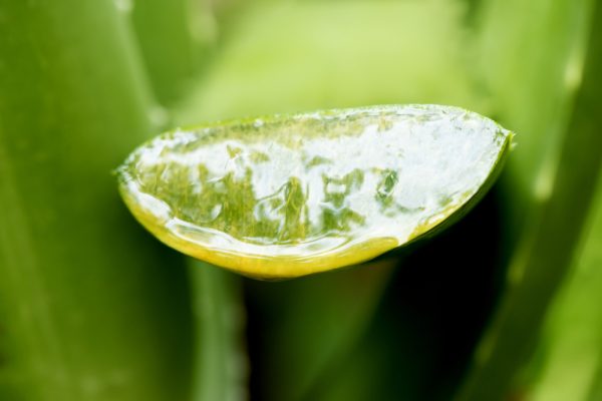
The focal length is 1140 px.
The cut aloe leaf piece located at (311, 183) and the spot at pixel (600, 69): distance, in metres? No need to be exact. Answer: 0.05 m.
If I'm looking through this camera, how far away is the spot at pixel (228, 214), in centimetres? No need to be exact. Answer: 16 cm.
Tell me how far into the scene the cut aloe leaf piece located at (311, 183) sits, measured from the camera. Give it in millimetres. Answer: 159 mm.
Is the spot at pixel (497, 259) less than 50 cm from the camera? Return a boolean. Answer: True
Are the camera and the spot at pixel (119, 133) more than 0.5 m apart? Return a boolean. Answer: False
